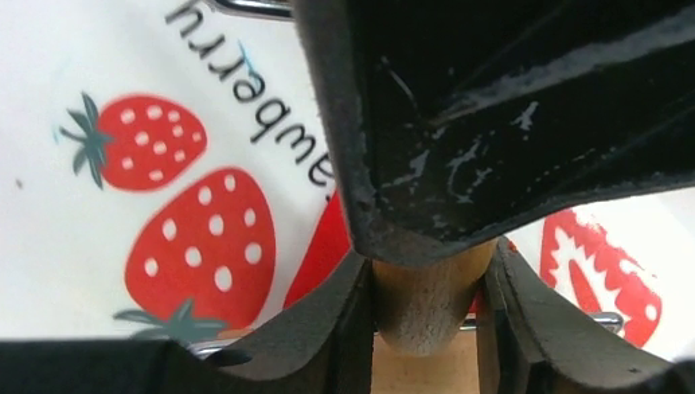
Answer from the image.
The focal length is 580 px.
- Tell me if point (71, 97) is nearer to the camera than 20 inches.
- yes
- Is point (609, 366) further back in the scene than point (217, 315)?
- no
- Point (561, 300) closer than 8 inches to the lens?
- yes
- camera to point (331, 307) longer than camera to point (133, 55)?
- no
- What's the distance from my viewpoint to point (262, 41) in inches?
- approximately 8.0 inches
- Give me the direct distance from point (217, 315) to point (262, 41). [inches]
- approximately 3.7 inches
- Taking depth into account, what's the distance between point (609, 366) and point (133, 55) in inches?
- approximately 7.1 inches
